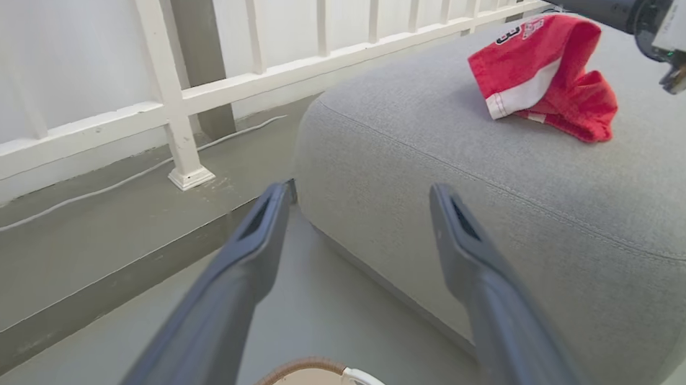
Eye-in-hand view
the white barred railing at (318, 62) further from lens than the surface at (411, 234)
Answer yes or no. Yes
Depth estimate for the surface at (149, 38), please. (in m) 0.557
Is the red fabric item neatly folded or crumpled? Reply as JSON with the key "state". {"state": "crumpled"}
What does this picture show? A robot gripper's two fingers point toward a grey upholstered piece of furniture with a red and white cloth item on it, beside a white railing.
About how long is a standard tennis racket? About 27 inches (69 cm)
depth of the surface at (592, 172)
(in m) 0.350
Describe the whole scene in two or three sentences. A grey upholstered piece of furniture fills the right side, with a red and white piece of fabric lying on top and part of a dark device at the upper right corner. On the left, a white barred railing stands on a grey ledge with a thin white cable running along it. Two grey gripper fingers reach in from the bottom, and the edge of a round object shows between them.
